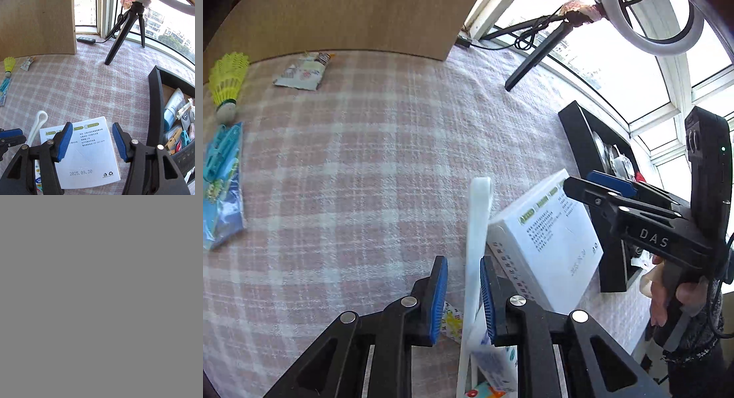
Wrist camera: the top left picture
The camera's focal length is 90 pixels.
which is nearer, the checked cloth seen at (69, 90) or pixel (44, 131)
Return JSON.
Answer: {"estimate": "pixel (44, 131)"}
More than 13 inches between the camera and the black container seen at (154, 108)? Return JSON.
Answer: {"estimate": false}
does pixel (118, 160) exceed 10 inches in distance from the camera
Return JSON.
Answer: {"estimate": false}
